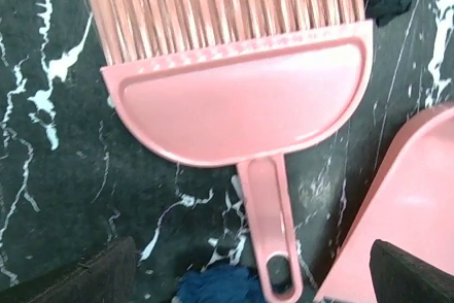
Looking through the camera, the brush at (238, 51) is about seventeen centimetres away.
